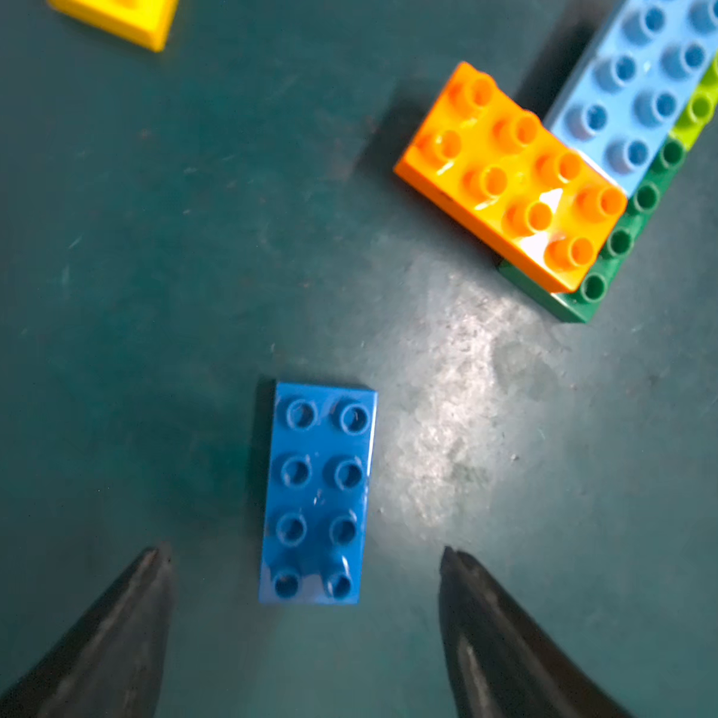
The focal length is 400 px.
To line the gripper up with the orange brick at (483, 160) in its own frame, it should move 5.0 centimetres to the right and 8.2 centimetres up.
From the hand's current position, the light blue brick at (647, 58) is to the right.
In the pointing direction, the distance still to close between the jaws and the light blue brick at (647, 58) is 8.2 centimetres.
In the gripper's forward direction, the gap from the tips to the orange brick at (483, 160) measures 6.4 centimetres.
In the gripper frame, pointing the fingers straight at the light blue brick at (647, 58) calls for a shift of 10.1 centimetres to the right and 10.7 centimetres up.
